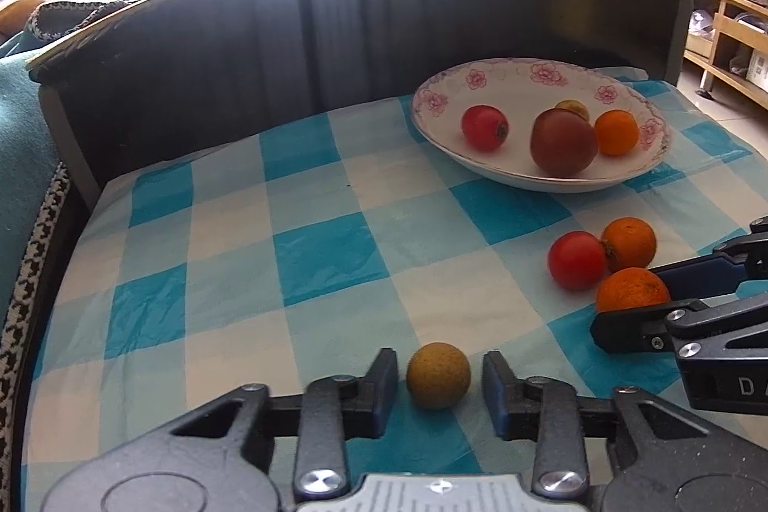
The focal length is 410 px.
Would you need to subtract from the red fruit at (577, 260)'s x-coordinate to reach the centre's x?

Yes

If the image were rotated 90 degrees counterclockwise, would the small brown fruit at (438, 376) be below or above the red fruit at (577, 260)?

Below

